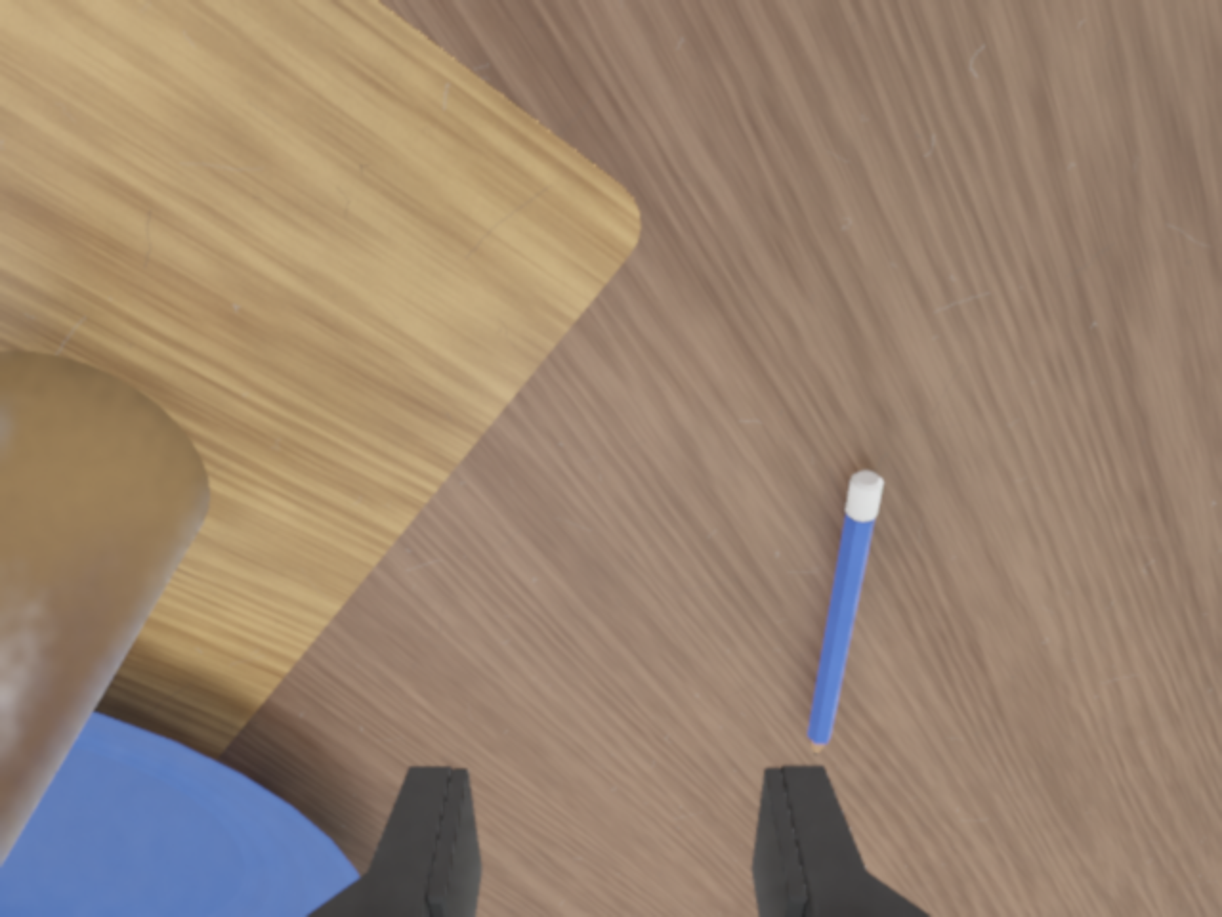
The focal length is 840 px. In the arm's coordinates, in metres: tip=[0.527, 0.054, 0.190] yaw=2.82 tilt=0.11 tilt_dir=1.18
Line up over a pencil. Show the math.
Pencil: pixel (844, 602)
Where the gripper would land: (617, 425)
Gap right in the image ≈ 0.063 m
Gap up in the image ≈ -0.055 m
Image right, in the arm's axes = (cos(yaw), sin(yaw)) = (cos(2.82), sin(2.82)) = (-0.949, 0.316)
Image up, in the arm's axes = (-sin(yaw), cos(yaw)) = (-0.316, -0.949)
Move = gap right · image right + gap up · image up = 0.063 · (-0.949, 0.316) + (-0.055) · (-0.316, -0.949) = (-0.042, 0.072) m
Target = tip + move = (0.527, 0.054) + (-0.042, 0.072) = (0.485, 0.126) m
Distance to move = √((-0.042)² + 0.072²) = 0.083 m
Lined up before moving (within 0.02 m)? 0.083 ≥ 0.02, so no
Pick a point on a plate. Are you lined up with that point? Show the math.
Plate: pixel (163, 839)
Where the gripper would land: (617, 425)
Gap right in the image ≈ -0.174 m
Gap up in the image ≈ -0.189 m
Image right, in the arm's axes = (cos(yaw), sin(yaw)) = (cos(2.82), sin(2.82)) = (-0.949, 0.316)
Image up, in the arm's axes = (-sin(yaw), cos(yaw)) = (-0.316, -0.949)
Move = gap right · image right + gap up · image up = -0.174 · (-0.949, 0.316) + (-0.189) · (-0.316, -0.949) = (0.225, 0.124) m
Target = tip + move = (0.527, 0.054) + (0.225, 0.124) = (0.752, 0.178) m
Distance to move = √(0.225² + 0.124²) = 0.257 m
Lined up (within 0.02 m)? 0.257 ≥ 0.02, so no
